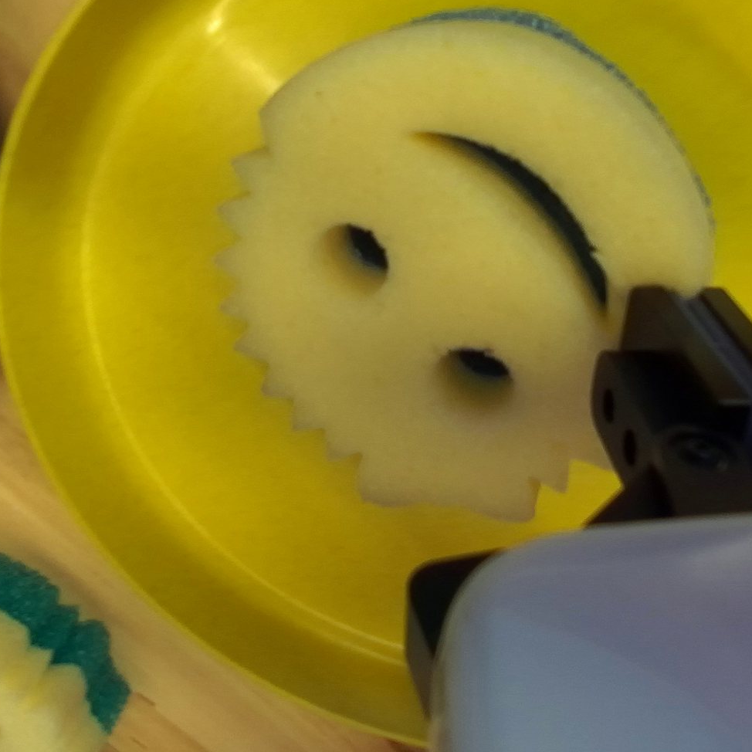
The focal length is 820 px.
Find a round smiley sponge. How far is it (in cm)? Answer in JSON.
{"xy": [472, 197], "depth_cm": 14.9}
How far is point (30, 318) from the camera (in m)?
0.22
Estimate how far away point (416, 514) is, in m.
0.24
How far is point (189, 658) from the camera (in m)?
0.30
